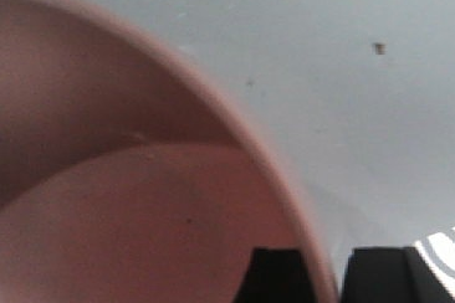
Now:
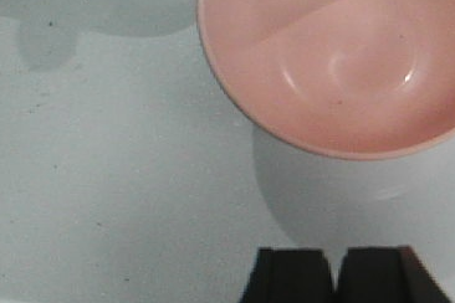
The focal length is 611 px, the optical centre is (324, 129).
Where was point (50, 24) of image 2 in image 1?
out of view
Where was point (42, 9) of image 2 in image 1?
out of view
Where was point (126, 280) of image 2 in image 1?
out of view
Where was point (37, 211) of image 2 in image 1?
out of view
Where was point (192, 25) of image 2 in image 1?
out of view
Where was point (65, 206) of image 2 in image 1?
out of view
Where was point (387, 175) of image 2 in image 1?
out of view
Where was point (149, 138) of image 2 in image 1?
out of view
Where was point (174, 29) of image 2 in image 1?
out of view
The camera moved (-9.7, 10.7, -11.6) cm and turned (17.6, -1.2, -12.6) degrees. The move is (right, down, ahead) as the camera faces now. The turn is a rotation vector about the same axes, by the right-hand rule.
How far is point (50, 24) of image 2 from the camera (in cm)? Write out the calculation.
Match in image 1: out of view, so can't triangulate
Estimated depth ≈ 31.4 cm
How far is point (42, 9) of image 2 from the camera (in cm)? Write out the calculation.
Match in image 1: out of view, so can't triangulate
Estimated depth ≈ 31.6 cm
